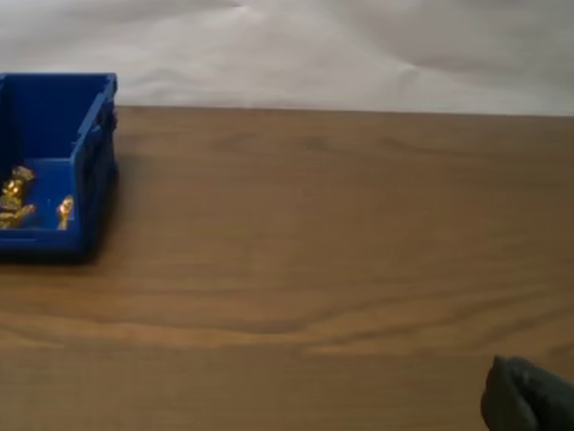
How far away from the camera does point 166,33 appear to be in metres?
0.54

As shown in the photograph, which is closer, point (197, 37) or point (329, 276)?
point (329, 276)

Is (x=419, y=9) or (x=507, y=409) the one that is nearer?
(x=507, y=409)

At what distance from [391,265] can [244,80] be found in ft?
0.88

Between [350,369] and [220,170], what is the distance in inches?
9.13

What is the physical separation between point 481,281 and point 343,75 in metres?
0.27

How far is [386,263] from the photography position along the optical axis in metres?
0.40

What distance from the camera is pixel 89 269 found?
14.62 inches

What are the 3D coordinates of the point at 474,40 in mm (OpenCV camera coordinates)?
(185, -174, 576)

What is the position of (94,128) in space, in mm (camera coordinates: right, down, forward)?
(-133, -60, 377)

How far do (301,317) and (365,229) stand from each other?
11.3cm

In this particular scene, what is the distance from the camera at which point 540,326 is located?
0.37m

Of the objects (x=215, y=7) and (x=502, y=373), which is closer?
(x=502, y=373)

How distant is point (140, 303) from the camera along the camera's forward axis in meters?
0.35

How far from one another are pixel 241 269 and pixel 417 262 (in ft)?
0.41

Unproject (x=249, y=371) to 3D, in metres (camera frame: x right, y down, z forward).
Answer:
(-0.021, 0.085, 0.313)

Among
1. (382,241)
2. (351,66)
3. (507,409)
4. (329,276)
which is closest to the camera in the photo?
(507,409)

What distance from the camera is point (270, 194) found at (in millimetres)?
468

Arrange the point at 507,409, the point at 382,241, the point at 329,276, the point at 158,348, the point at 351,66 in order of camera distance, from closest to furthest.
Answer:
the point at 507,409
the point at 158,348
the point at 329,276
the point at 382,241
the point at 351,66

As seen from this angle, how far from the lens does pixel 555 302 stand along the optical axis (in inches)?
15.23

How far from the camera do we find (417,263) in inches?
16.01

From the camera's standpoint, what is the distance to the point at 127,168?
1.591 feet

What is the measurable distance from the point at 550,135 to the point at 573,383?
1.134 ft
